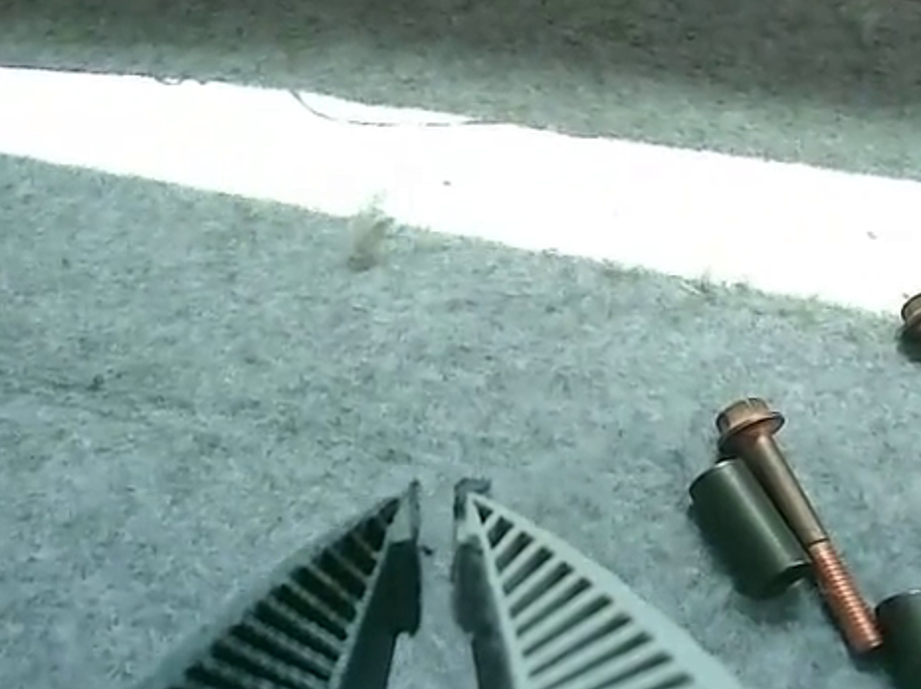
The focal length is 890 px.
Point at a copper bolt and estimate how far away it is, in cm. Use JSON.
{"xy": [751, 424], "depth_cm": 25.7}
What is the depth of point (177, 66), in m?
0.36
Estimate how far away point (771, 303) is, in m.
0.30
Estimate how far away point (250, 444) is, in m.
0.26
